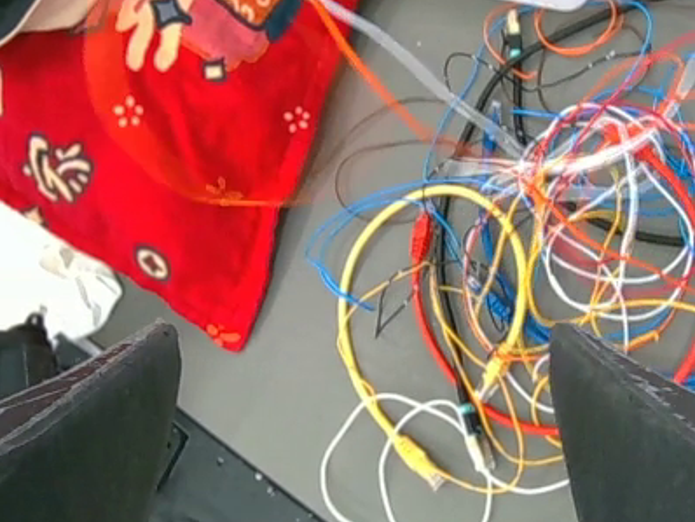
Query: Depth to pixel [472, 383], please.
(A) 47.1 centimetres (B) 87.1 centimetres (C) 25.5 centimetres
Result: A
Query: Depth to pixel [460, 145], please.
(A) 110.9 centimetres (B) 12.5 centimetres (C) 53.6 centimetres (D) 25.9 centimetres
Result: C
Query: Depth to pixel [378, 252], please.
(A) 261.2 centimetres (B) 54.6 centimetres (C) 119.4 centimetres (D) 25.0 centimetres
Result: B
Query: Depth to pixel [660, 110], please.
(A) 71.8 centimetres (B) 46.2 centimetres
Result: B
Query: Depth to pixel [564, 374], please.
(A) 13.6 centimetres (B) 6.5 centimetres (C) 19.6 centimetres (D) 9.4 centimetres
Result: A
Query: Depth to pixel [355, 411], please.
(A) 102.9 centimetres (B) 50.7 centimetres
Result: B
